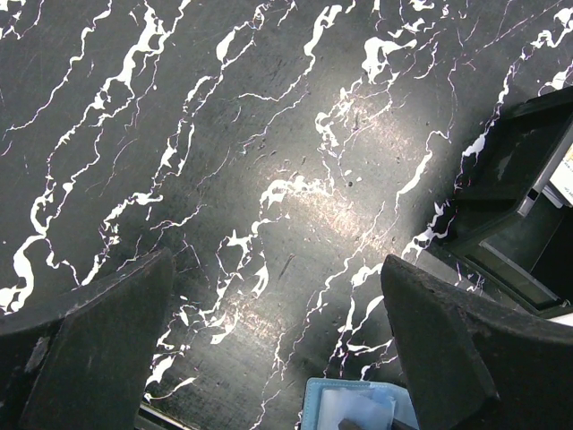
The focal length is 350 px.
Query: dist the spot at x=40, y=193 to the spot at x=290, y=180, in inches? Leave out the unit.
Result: 7.7
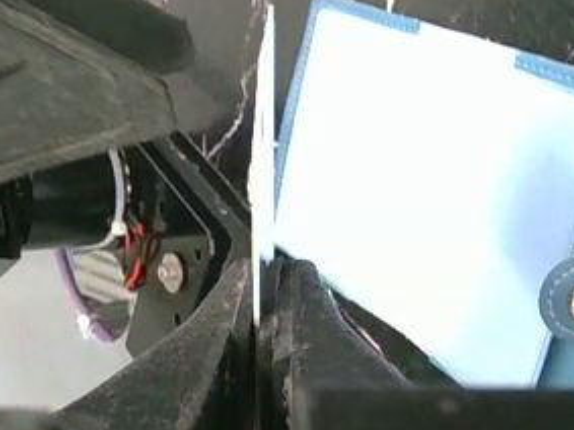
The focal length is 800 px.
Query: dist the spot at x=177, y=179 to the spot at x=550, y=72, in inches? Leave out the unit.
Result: 8.6
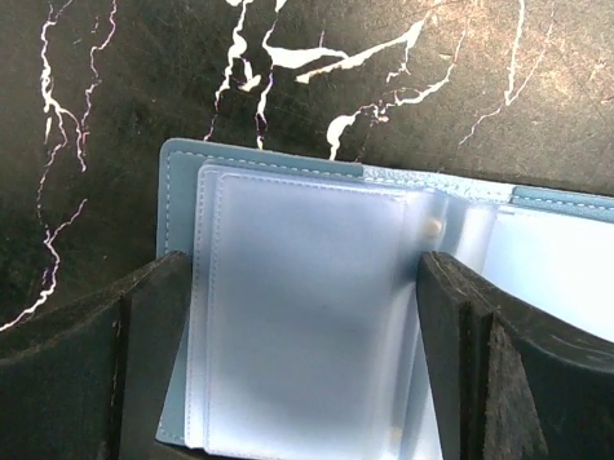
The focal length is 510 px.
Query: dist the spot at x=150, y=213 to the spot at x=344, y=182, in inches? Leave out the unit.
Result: 2.3
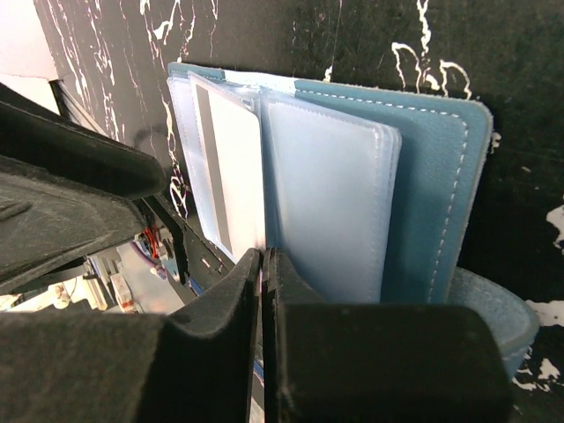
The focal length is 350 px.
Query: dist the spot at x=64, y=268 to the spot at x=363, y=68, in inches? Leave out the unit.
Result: 12.1
